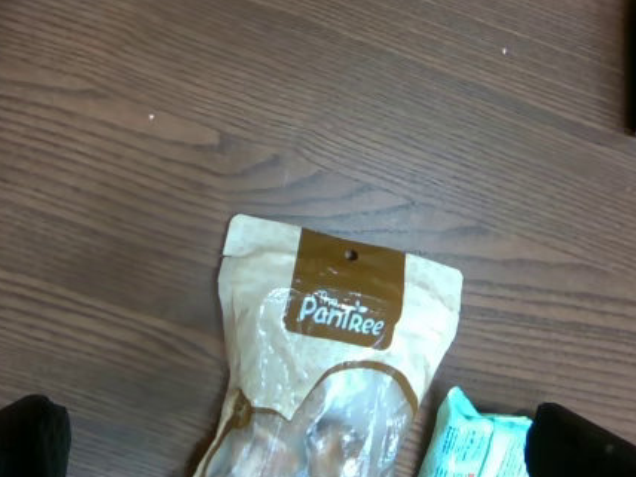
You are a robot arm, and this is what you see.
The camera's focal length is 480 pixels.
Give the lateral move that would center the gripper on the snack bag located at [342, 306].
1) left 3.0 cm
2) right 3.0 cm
2)
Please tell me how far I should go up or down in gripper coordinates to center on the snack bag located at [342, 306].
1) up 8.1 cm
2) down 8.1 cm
2)
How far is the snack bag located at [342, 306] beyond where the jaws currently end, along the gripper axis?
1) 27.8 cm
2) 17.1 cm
2)
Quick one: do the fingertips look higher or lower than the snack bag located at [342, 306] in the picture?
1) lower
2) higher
1)
